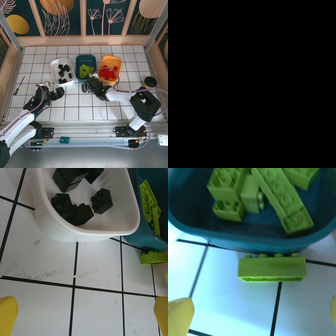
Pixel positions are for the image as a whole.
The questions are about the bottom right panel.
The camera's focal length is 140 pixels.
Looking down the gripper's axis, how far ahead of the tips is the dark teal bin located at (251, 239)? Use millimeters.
28
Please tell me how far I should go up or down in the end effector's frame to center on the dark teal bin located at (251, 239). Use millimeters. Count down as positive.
-36
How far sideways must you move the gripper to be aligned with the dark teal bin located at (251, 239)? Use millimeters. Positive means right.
-7
